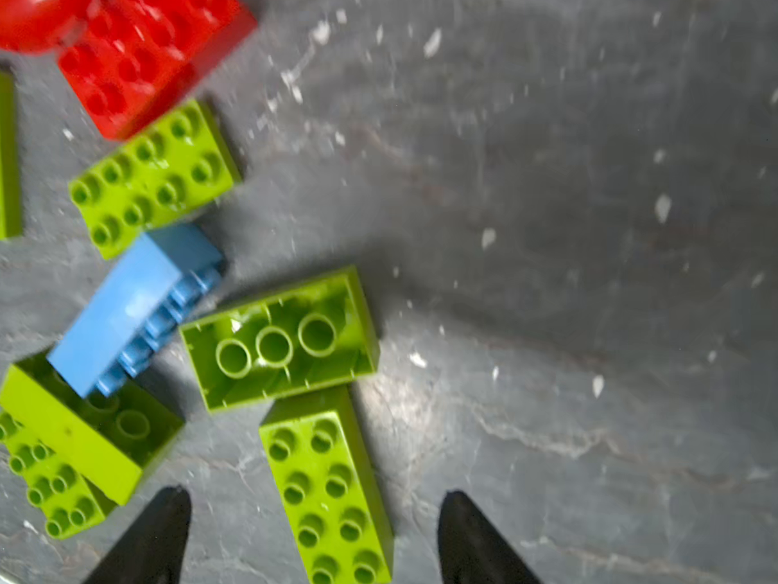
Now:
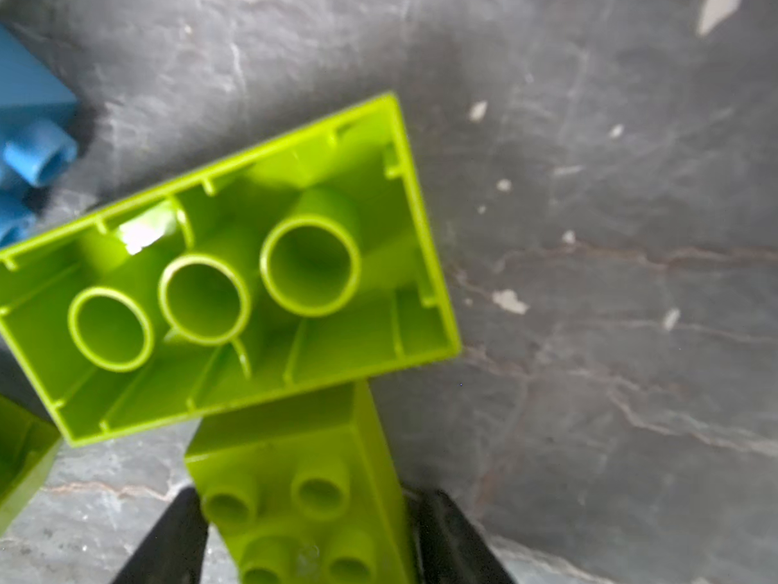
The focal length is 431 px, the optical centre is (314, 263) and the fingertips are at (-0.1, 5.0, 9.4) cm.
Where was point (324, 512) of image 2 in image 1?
[321, 453]
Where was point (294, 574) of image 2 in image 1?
[305, 491]
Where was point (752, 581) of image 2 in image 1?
[572, 539]
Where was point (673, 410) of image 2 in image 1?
[506, 423]
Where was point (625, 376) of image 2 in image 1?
[479, 403]
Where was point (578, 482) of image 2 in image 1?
[464, 466]
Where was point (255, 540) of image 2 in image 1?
[287, 471]
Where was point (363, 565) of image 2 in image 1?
[340, 489]
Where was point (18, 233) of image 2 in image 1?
[188, 314]
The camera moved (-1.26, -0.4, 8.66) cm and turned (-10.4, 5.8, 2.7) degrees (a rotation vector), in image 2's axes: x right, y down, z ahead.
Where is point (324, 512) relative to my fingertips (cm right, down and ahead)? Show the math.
In image 1: (321, 453)
Lens distortion: small
Without the rotation = (321, 453) rotated by (10.4, -5.8, -2.7) degrees = (285, 366)
Shift in y = 366 − 512 = -146 px
Pixels from centre = 366 − 263 = 103 px
Depth = (focal length × move down − pixels from centre × move ahead) / shift = (431 × (-0.4) − 103 × 8.66) / (-146) = (-172.4 − 891.98) / (-146) = -1064.38 / (-146) = 7.3 cm
Right of the camera ≈ 0.2 cm
Down from the camera ≈ 3.9 cm
From the fingertips = (right, down, depth) − fingertips = (0.2, 3.9, 7.3) − (-0.1, 5.0, 9.4) = (0.3, -1.1, -2.1) cm
Would closing now pinch that exact spot? no
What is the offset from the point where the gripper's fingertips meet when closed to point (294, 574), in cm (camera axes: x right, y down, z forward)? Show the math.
In image 1: (305, 491)
Lens distortion: small
Without the rotation = (305, 491) rotated by (10.4, -5.8, -2.7) degrees = (272, 401)
Shift in y = 401 − 574 = -173 px
Pixels from centre = 401 − 263 = 138 px
Depth = (focal length × move down − pixels from centre × move ahead) / shift = (431 × (-0.4) − 138 × 8.66) / (-173) = (-172.4 − 1195.08) / (-173) = -1367.48 / (-173) = 7.9 cm
Right of the camera ≈ -0.3 cm
Down from the camera ≈ 5.4 cm
From the fingertips = (right, down, depth) − fingertips = (-0.3, 5.4, 7.9) − (-0.1, 5.0, 9.4) = (-0.2, 0.4, -1.5) cm
Would closing now pinch that exact spot? yes
